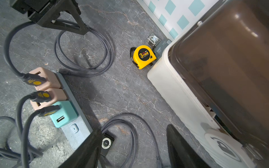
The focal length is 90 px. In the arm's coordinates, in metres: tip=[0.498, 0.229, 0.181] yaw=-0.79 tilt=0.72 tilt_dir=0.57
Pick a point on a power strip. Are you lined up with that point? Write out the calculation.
Power strip: pixel (75, 128)
Spot straight below the gripper: (121, 116)
Error right in the picture ≈ -0.102 m
Error up in the picture ≈ -0.020 m
Picture right, in the arm's axes = (cos(yaw), sin(yaw)) = (cos(-0.79), sin(-0.79)) = (0.704, -0.710)
Picture up, in the arm's axes = (-sin(yaw), cos(yaw)) = (0.710, 0.704)
Move = error right × picture right + error up × picture up = -0.102 × (0.704, -0.710) + (-0.020) × (0.710, 0.704) = (-0.086, 0.058) m
Target = tip + move = (0.498, 0.229) + (-0.086, 0.058) = (0.412, 0.287) m
Length of the move = √((-0.086)² + 0.058²) = 0.104 m
Lined up (within 0.02 m)? 0.104 ≥ 0.02, so no
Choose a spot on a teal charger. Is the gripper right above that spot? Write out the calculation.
Teal charger: pixel (64, 113)
Spot straight below the gripper: (121, 116)
Error right in the picture ≈ -0.110 m
Error up in the picture ≈ 0.013 m
Picture right, in the arm's axes = (cos(yaw), sin(yaw)) = (cos(-0.79), sin(-0.79)) = (0.704, -0.710)
Picture up, in the arm's axes = (-sin(yaw), cos(yaw)) = (0.710, 0.704)
Move = error right × picture right + error up × picture up = -0.110 × (0.704, -0.710) + 0.013 × (0.710, 0.704) = (-0.068, 0.087) m
Target = tip + move = (0.498, 0.229) + (-0.068, 0.087) = (0.430, 0.316) m
Length of the move = √((-0.068)² + 0.087²) = 0.110 m
Lined up (within 0.02 m)? 0.110 ≥ 0.02, so no
